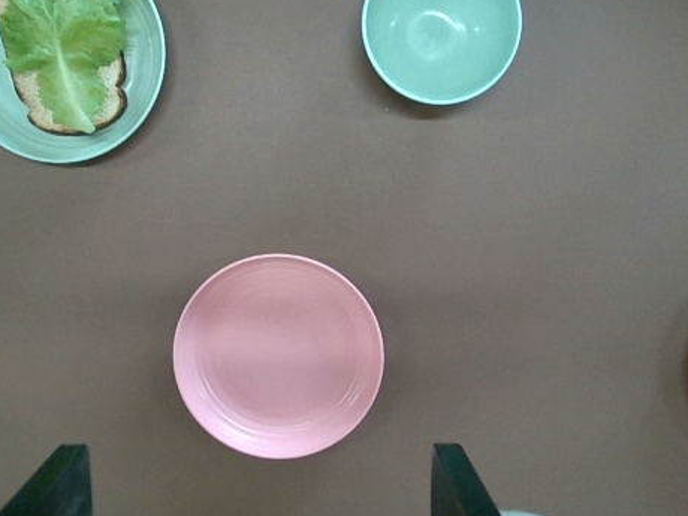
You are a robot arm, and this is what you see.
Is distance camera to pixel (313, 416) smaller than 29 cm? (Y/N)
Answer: N
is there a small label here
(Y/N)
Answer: N
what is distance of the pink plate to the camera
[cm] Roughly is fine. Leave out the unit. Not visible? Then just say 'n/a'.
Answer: 56
